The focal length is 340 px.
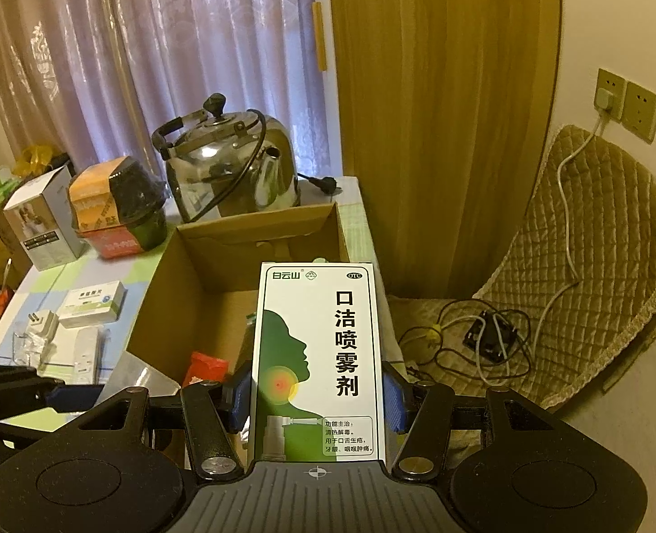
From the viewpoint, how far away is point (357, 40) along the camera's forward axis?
0.53 m

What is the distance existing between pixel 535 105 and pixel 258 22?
43.79 inches

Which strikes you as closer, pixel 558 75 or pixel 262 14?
pixel 558 75

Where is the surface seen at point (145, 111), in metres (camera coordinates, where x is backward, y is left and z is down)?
(-1.279, 0.827, -0.730)

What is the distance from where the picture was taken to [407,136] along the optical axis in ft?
2.19

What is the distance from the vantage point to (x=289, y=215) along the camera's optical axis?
1.336ft

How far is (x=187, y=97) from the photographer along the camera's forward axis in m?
1.31

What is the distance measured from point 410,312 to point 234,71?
3.974 ft

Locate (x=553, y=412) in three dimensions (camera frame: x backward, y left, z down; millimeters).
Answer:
(-561, -492, 304)

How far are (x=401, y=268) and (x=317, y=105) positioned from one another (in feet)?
2.90

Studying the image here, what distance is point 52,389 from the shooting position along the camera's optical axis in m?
0.15

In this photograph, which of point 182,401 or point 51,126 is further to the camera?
point 51,126

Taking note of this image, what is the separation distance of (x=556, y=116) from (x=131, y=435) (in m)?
0.87

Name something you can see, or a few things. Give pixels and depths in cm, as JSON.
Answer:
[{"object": "quilted beige cushion", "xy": [588, 245], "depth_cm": 48.6}, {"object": "carton", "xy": [317, 362], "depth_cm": 12.4}, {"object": "box", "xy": [245, 255], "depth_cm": 44.1}]

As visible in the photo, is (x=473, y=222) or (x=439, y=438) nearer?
(x=439, y=438)

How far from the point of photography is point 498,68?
1.813ft

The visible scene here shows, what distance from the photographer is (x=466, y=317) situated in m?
0.80

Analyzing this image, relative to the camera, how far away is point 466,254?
890 mm
